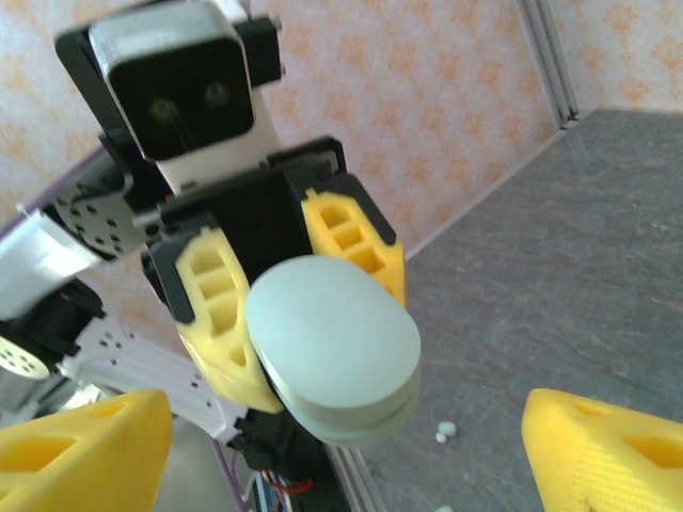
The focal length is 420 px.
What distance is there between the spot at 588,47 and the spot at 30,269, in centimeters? 88.1 centimeters.
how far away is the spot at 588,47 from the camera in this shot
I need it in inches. 28.9 inches.
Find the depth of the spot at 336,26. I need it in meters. 0.671 meters.
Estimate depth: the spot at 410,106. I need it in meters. 0.764 meters.
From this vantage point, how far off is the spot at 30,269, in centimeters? 33.5 centimeters.
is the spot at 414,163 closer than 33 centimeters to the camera Nope.
